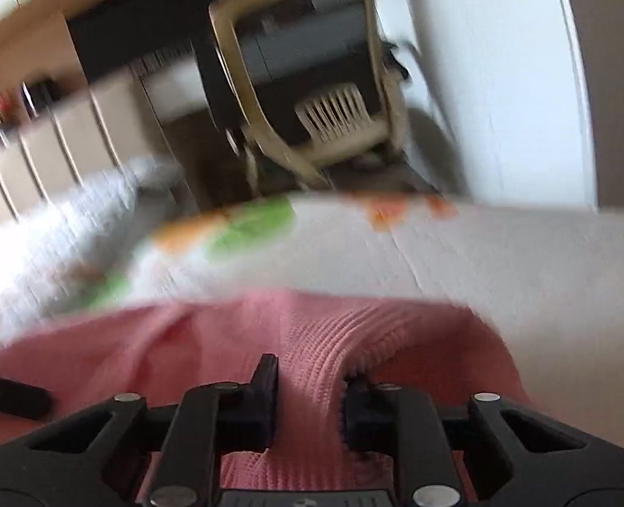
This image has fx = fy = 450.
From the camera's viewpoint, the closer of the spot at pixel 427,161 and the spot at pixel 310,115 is the spot at pixel 310,115.
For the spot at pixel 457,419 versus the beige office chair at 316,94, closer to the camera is the spot at pixel 457,419.
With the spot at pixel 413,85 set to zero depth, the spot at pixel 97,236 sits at -49.6 cm.
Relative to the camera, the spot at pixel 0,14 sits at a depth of 125.8 cm.
